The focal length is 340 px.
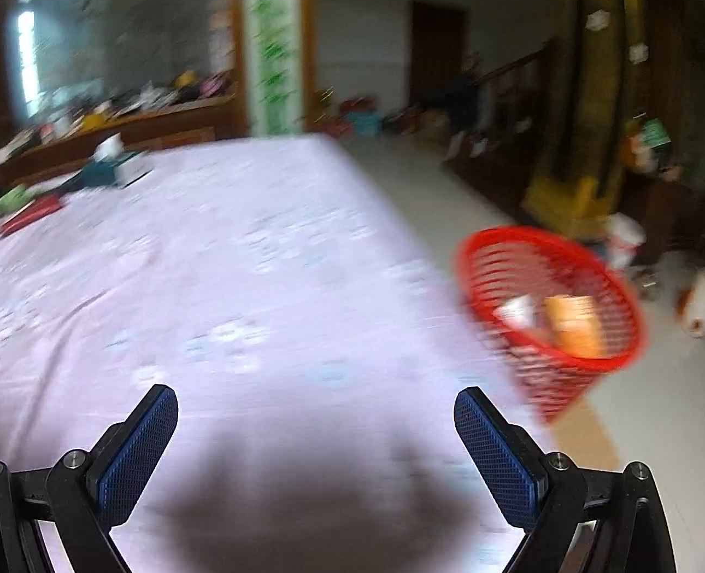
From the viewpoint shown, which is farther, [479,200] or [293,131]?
[479,200]

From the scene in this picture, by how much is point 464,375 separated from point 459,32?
5360 mm

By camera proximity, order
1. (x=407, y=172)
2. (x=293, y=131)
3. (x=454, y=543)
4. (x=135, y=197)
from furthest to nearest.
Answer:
(x=407, y=172), (x=293, y=131), (x=135, y=197), (x=454, y=543)

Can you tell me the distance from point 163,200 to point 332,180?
0.906 feet

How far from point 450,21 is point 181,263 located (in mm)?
5280

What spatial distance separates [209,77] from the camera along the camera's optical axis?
3.245 ft

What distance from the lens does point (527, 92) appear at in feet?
8.581

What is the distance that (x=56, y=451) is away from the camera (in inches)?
5.40

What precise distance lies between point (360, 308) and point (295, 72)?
121.9cm

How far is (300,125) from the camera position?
1247 mm

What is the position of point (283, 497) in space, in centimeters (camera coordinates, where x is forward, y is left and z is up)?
(14.9, 3.4, -11.1)

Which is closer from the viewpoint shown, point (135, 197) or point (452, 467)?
point (452, 467)

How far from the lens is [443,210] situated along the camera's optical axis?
2.294 m

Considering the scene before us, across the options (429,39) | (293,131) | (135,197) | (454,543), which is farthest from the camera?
(429,39)

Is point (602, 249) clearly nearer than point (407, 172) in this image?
Yes

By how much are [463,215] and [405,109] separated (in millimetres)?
2851

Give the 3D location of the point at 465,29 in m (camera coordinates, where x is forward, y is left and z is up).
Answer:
(3.673, -1.794, 3.746)

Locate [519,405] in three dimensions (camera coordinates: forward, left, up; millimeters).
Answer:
(198, -115, -80)

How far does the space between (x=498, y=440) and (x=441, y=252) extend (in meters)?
1.837

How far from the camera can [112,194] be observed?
0.496m

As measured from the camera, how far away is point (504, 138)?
9.483 ft

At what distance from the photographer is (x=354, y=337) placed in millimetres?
248

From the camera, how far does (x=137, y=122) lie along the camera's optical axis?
902mm
